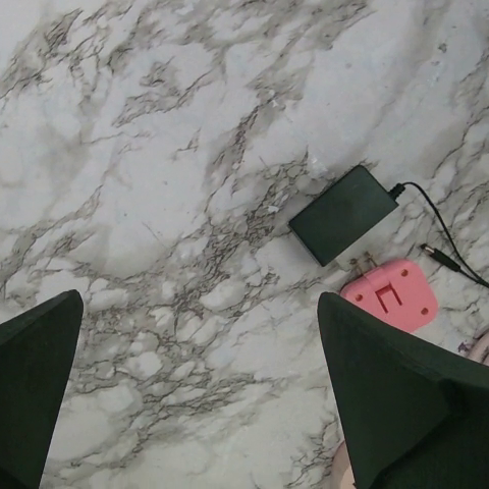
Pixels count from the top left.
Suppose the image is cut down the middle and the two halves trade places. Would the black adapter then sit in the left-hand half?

Yes

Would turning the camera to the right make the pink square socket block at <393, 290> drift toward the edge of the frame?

No

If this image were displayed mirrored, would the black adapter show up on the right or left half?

Left

